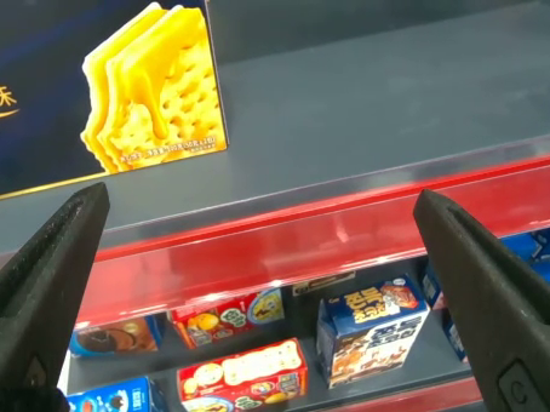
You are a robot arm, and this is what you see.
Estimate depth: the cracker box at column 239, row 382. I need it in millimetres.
approx. 443 millimetres
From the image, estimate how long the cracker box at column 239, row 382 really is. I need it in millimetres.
approx. 145 millimetres
